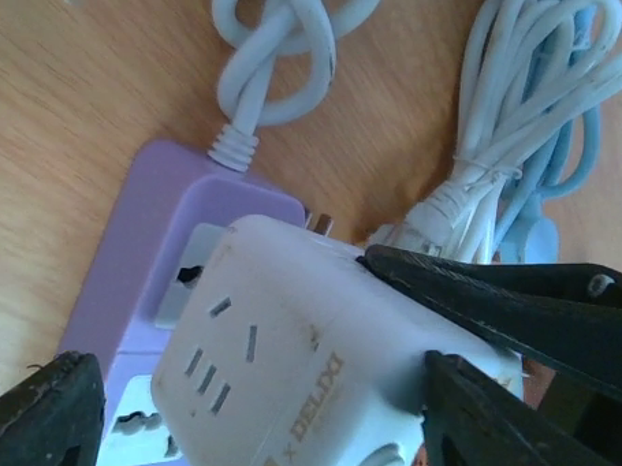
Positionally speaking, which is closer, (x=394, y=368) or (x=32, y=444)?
(x=32, y=444)

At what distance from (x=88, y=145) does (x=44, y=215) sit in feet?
0.078

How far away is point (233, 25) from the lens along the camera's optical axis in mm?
152

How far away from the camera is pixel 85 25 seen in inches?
5.17

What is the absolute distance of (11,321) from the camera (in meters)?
0.153

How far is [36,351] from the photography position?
0.163 meters

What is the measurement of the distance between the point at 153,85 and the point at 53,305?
2.93 inches

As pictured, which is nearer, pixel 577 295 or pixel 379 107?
pixel 577 295

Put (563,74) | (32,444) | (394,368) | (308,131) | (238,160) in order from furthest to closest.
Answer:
(563,74) > (308,131) > (238,160) > (394,368) > (32,444)

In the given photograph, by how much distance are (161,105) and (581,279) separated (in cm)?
12.8

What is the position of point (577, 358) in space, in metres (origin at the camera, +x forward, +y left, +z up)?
(0.113, -0.052, -0.025)

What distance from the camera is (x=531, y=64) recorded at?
239 mm

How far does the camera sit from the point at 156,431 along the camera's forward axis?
0.167 metres

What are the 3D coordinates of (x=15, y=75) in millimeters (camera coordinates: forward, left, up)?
(126, 75, 40)

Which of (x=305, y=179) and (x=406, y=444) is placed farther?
(x=305, y=179)

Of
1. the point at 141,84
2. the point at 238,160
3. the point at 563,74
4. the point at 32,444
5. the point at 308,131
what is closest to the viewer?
the point at 32,444

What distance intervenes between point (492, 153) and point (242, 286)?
165 mm

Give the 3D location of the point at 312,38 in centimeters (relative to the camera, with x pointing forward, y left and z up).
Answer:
(15.0, 0.0, 5.6)

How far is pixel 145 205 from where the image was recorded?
145 millimetres

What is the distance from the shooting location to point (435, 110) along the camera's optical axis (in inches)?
9.62

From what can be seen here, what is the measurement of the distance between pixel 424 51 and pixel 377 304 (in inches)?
6.02

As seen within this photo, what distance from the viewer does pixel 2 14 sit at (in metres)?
0.118

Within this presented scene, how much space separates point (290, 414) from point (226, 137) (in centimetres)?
9.4
